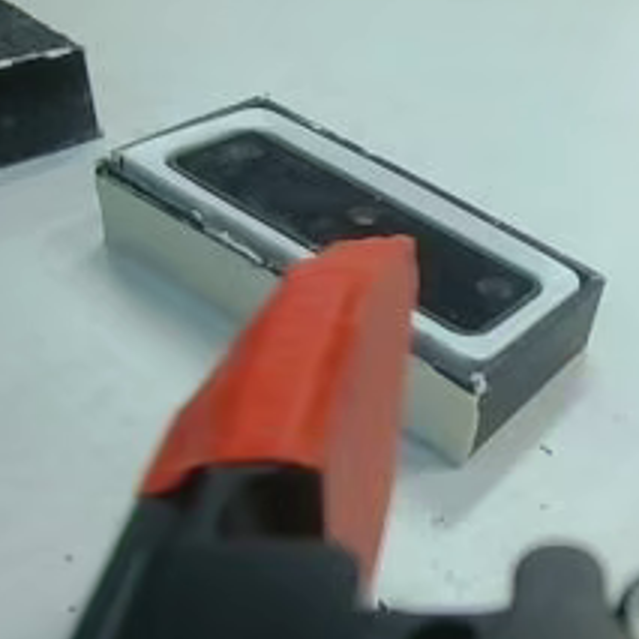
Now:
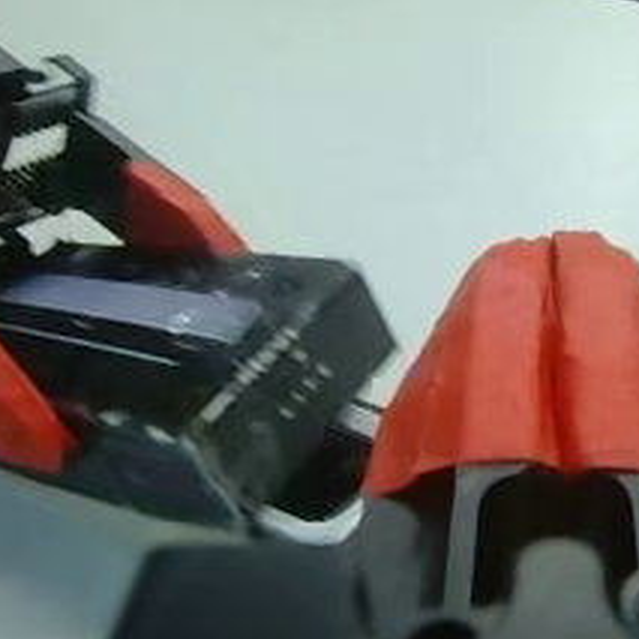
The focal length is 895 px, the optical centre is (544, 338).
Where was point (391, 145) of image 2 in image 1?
out of view
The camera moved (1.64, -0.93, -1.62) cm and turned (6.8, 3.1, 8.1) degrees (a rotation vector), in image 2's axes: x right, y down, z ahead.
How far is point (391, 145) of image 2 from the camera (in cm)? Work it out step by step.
Match in image 1: out of view, so can't triangulate
Depth ≈ 39.6 cm
